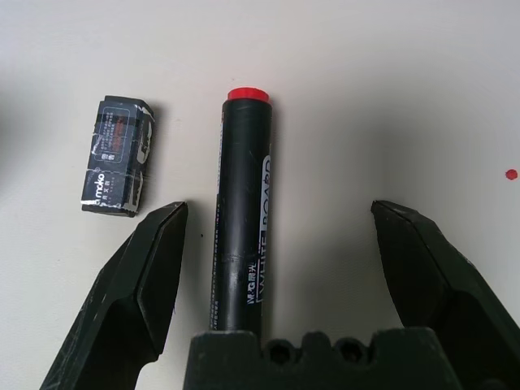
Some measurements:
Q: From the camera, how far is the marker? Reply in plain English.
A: The marker is at a depth of 110 millimetres.
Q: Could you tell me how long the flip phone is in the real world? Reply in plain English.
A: This image doesn't seem to have a flip phone in it.
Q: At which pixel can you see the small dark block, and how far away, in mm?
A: (118, 158), 115 millimetres
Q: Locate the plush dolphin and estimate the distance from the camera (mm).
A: I can't tell, because I don't see any plush dolphin.
